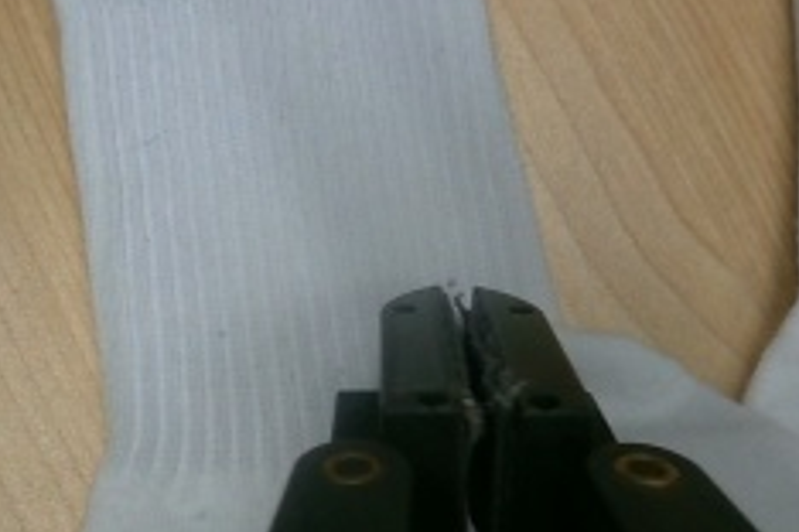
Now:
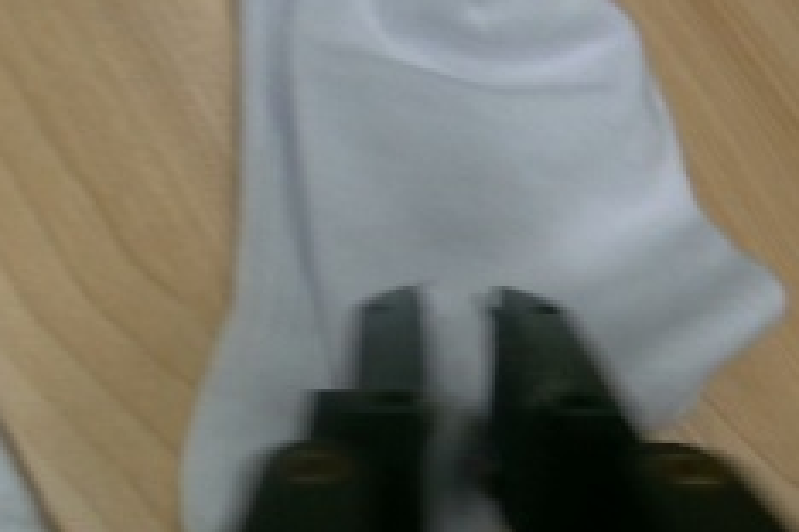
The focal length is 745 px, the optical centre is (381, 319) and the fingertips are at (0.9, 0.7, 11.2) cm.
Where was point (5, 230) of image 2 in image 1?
[563, 176]
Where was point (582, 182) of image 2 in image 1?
out of view
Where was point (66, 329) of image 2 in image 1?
[620, 281]
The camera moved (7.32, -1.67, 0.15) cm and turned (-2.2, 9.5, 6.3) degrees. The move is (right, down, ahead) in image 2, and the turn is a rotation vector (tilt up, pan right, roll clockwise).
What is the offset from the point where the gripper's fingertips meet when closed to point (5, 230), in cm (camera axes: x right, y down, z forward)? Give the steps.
Same point in image 1: (563, 176)
Lens distortion: small
With the camera's turn undone = (563, 176) rotated by (2.2, -9.5, -6.3) degrees = (419, 138)
Parallax in x = 419 - 5 = 414 px
Pixels from centre = 419 - 381 = 38 px
Depth = (focal length * move right - pixels from centre * move ahead) / parallax = (745 * 7.32 - 38 * 0.15) / 414 = (5453.4 - 5.7) / 414 = 5447.7 / 414 = 13.2 cm
Right of the camera = (x - centre x) * depth / focal length = (5 - 381) * 13.2 / 745 = -6.7 cm
Down from the camera = (y - centre y) * depth / focal length = (230 - 319) * 13.2 / 745 = -1.6 cm
Offset = (right, down, depth) - fingertips = (-6.7, -1.6, 13.2) - (0.9, 0.7, 11.2) = (-7.6, -2.3, 2.0) cm
If I closed now, would that point be between the fingertips? no
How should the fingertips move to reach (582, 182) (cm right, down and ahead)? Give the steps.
Same point in image 1: out of view, so can't triangulate
Estimated depth ~ 14.6 cm
Right of the camera = (x - centre x) * depth / focal length = (582 - 381) * 14.6 / 745 = 3.9 cm
Down from the camera = (y - centre y) * depth / focal length = (182 - 319) * 14.6 / 745 = -2.7 cm
Offset = (right, down, depth) - fingertips = (3.9, -2.7, 14.6) - (0.9, 0.7, 11.2) = (3.0, -3.4, 3.4) cm
If I closed now, would that point be between the fingertips? no
